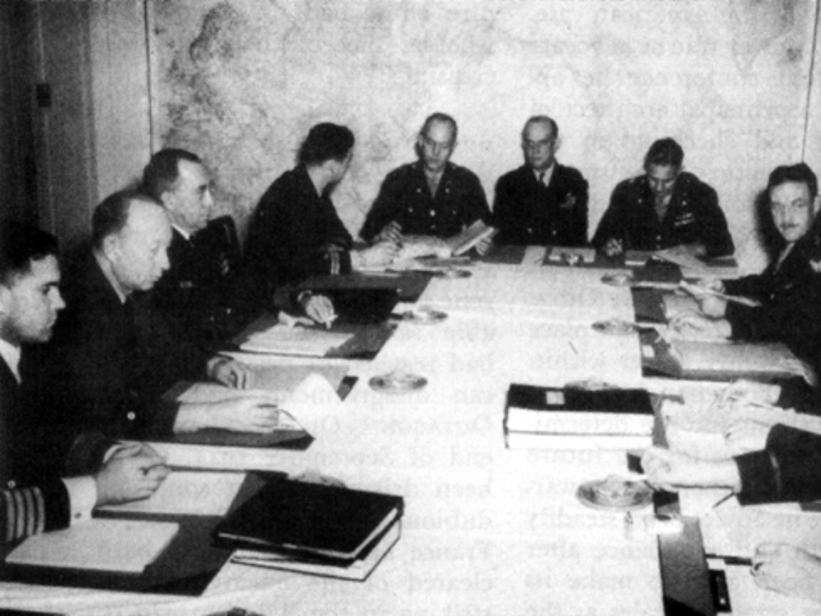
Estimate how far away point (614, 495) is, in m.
1.593
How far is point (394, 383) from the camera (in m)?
2.168
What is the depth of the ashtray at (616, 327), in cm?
273.0
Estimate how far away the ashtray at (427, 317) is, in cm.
280.7
